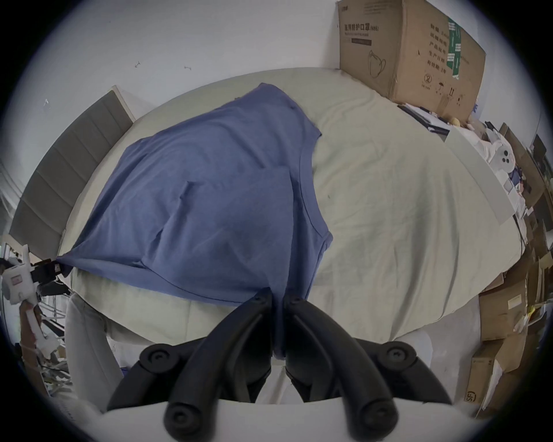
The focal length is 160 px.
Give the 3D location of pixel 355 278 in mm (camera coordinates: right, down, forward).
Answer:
(84, 60, 154)

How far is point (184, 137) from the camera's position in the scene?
31.9 cm

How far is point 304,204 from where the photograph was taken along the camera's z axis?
19.2 centimetres

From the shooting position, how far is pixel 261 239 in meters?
0.176

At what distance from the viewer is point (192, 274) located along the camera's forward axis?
0.555ft

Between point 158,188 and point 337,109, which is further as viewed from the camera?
point 337,109

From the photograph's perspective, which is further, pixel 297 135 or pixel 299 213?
pixel 297 135

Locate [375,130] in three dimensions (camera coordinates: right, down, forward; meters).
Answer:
(0.214, -0.196, 0.276)

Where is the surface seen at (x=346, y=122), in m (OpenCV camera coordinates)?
(0.153, -0.215, 0.294)

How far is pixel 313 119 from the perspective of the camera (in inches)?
12.02

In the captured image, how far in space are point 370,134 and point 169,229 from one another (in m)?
0.396

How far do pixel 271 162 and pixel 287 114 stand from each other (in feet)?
0.542

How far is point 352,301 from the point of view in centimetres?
14.3

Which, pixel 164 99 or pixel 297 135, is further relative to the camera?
pixel 164 99

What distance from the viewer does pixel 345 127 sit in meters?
0.283

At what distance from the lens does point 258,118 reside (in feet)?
1.014

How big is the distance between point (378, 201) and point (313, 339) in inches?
7.88

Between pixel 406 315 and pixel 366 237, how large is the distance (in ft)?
0.349

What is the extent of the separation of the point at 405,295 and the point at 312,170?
207 millimetres

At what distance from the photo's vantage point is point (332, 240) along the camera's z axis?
178 millimetres

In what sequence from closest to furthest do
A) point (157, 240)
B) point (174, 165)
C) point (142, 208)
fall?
1. point (157, 240)
2. point (142, 208)
3. point (174, 165)

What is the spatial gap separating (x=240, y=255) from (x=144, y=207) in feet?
0.710

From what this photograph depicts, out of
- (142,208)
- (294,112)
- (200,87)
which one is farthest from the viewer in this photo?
(200,87)
